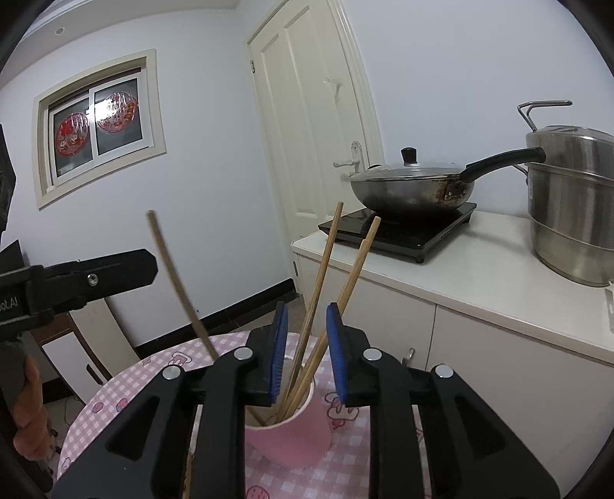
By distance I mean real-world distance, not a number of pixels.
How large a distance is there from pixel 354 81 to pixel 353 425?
1033 mm

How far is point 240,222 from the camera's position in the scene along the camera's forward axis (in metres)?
1.592

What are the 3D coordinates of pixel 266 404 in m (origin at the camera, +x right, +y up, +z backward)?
(-0.013, -0.053, -0.068)

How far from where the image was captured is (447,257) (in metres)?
0.377

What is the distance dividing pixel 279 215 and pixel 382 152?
101.2cm

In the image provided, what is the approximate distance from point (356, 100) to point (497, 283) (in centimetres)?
85.0

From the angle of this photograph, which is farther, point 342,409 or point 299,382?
point 342,409

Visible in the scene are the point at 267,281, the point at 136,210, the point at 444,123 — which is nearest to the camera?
the point at 444,123

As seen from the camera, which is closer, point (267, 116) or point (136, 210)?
point (136, 210)

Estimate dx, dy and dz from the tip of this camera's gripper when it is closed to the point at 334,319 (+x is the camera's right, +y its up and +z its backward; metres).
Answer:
(0.012, 0.005, 0.023)

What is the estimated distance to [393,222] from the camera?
1.600 feet

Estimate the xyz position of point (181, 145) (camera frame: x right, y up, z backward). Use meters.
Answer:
(-0.797, 0.674, -1.268)

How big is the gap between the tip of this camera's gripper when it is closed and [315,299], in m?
0.049

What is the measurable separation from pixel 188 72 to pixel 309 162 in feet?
3.645

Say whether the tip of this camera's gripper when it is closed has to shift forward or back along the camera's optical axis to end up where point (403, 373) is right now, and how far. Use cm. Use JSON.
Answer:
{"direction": "back", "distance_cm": 6.2}

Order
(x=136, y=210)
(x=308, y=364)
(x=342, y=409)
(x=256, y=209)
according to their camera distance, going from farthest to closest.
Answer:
(x=256, y=209)
(x=136, y=210)
(x=342, y=409)
(x=308, y=364)

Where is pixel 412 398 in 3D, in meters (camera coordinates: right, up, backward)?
(0.036, -0.049, -0.063)

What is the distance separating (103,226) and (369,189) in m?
1.529

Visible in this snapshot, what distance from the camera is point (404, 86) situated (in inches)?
24.21

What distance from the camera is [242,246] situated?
1.637 m

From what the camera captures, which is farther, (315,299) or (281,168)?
(281,168)

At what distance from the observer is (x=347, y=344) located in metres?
0.087

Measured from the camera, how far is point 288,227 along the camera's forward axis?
66.22 inches

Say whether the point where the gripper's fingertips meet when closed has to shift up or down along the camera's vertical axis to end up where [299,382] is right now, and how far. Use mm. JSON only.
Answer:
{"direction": "down", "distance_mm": 67}

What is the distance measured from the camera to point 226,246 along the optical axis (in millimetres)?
1573

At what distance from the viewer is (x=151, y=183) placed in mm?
1219

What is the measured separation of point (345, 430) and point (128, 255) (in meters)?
0.255
